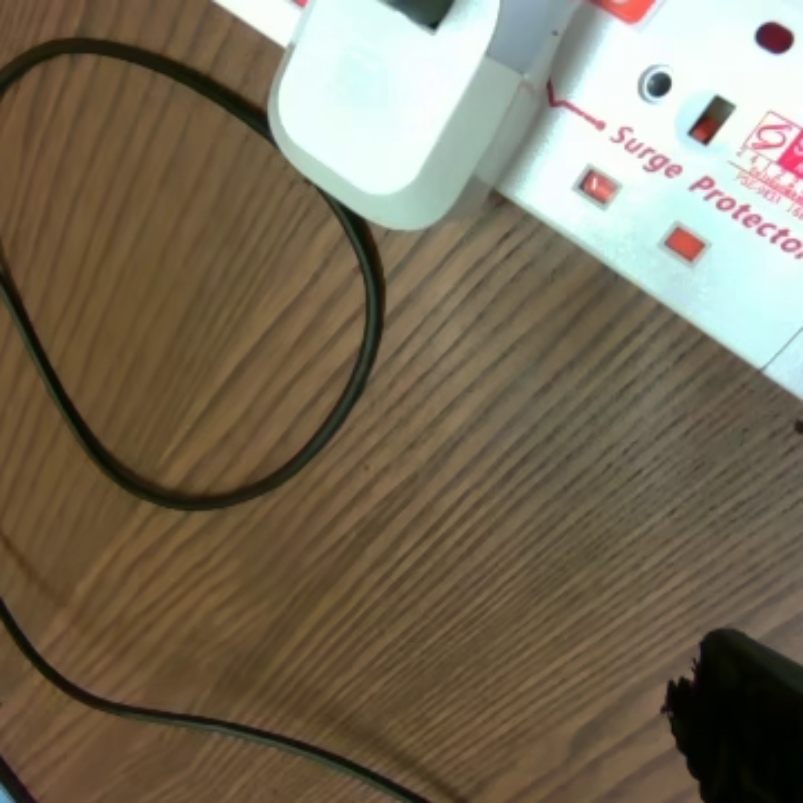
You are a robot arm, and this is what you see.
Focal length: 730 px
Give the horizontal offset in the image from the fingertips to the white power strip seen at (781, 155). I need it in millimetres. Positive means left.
-84
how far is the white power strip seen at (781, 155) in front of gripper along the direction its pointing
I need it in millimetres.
75
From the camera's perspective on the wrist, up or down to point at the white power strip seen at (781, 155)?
up
